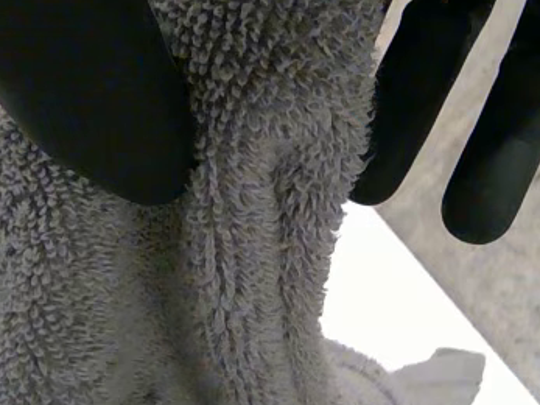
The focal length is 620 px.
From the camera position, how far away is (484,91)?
0.646 m

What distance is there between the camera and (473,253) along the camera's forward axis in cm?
64.5

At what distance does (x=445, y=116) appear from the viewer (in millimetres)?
668

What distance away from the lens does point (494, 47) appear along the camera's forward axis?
0.643 meters

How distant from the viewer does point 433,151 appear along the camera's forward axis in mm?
674

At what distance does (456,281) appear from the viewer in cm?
65.1

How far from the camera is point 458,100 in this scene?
66.2cm
